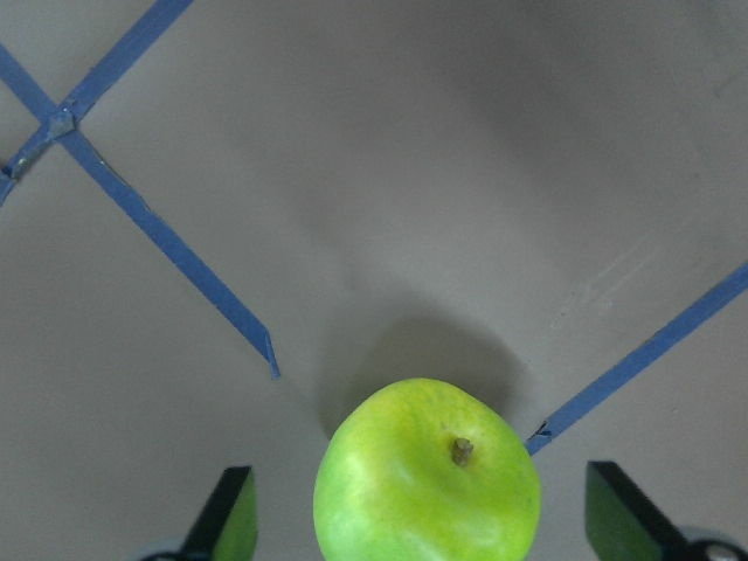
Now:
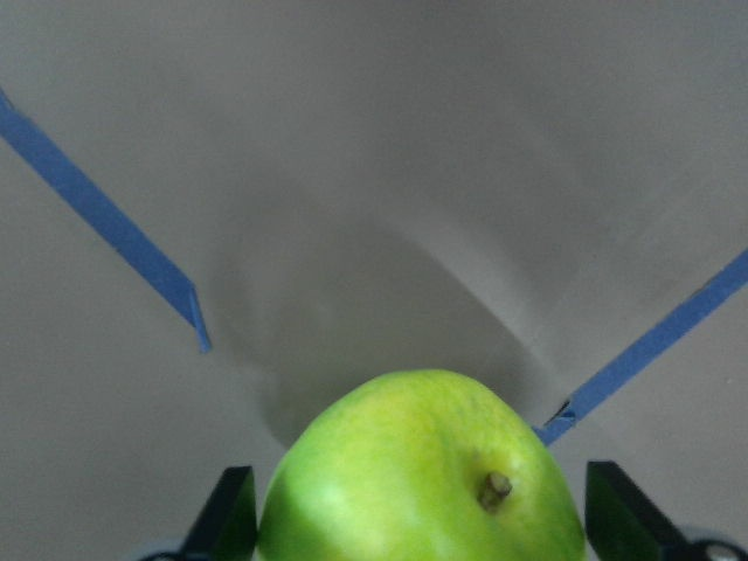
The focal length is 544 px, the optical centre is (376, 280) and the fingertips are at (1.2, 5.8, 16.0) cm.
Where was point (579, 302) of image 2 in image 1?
[552, 347]
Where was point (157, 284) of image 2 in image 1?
[243, 330]
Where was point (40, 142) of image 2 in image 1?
[167, 232]
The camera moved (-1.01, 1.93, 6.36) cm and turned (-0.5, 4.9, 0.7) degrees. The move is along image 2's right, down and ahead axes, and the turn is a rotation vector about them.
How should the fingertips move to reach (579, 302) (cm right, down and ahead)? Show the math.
Same point in image 1: (552, 347)
Lens distortion: small
With the camera's turn undone = (552, 347) rotated by (0.5, -4.9, -0.7) degrees = (502, 339)
Disparity in x = 502 - 579 = -77 px
Pixels from centre = 502 - 376 = 126 px
Depth = (focal length × move right - pixels from centre × move ahead) / disparity = (544 × (-1.01) - 126 × 6.36) / (-77) = (-549.44 - 801.36) / (-77) = -1350.8 / (-77) = 17.5 cm
Right of the camera = (x - centre x) × depth / focal length = (579 - 376) × 17.5 / 544 = 6.5 cm
Down from the camera = (y - centre y) × depth / focal length = (302 - 280) × 17.5 / 544 = 0.7 cm
From the fingertips = (right, down, depth) - fingertips = (6.5, 0.7, 17.5) - (1.2, 5.8, 16.0) = (5.3, -5.1, 1.5) cm
Between the fingers? no
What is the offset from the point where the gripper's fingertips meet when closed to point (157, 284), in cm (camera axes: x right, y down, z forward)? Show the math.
Same point in image 1: (243, 330)
Lens distortion: small
With the camera's turn undone = (243, 330) rotated by (0.5, -4.9, -0.7) degrees = (193, 328)
Disparity in y = 328 - 284 = 44 px
Pixels from centre = 328 - 280 = 48 px
Depth = (focal length × move down - pixels from centre × move ahead) / disparity = (544 × 1.93 - 48 × 6.36) / 44 = (1049.92 - 305.28) / 44 = 744.64 / 44 = 16.9 cm
Right of the camera = (x - centre x) × depth / focal length = (157 - 376) × 16.9 / 544 = -6.8 cm
Down from the camera = (y - centre y) × depth / focal length = (284 - 280) × 16.9 / 544 = 0.1 cm
From the fingertips = (right, down, depth) - fingertips = (-6.8, 0.1, 16.9) - (1.2, 5.8, 16.0) = (-8.0, -5.7, 0.9) cm
Between the fingers? no
